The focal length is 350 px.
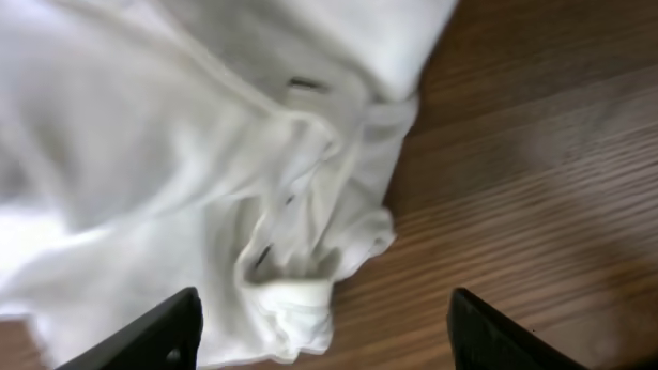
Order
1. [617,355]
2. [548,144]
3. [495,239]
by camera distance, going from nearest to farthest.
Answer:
1. [548,144]
2. [495,239]
3. [617,355]

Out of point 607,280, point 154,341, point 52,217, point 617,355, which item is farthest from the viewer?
point 617,355

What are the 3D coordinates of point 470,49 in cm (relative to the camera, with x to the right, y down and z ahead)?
(7.3, -7.0, 17.8)

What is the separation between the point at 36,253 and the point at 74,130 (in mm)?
72

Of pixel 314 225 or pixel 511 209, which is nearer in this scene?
pixel 314 225

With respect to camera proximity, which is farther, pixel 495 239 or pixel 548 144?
pixel 495 239

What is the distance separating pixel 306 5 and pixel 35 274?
20.1 centimetres

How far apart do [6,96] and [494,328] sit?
0.212 meters

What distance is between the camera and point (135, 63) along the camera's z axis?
0.525ft

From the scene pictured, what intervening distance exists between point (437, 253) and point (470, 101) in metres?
0.097

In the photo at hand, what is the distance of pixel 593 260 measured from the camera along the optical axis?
0.246 meters

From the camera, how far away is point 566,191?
8.66 inches

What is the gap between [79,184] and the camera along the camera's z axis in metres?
0.169

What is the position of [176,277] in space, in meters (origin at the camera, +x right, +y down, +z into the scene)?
(-0.087, 0.052, 0.196)

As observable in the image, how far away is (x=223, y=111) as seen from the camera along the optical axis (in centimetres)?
16.8

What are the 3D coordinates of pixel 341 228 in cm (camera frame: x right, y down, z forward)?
(0.7, 2.4, 19.3)

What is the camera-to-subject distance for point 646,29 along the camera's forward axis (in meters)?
0.187

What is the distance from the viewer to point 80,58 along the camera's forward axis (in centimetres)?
15.6

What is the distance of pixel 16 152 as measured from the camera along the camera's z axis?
16.3cm

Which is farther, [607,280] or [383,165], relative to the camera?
[607,280]

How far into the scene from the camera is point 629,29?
18.5 centimetres

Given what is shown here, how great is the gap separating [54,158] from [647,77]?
322 millimetres

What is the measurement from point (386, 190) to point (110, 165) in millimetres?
145
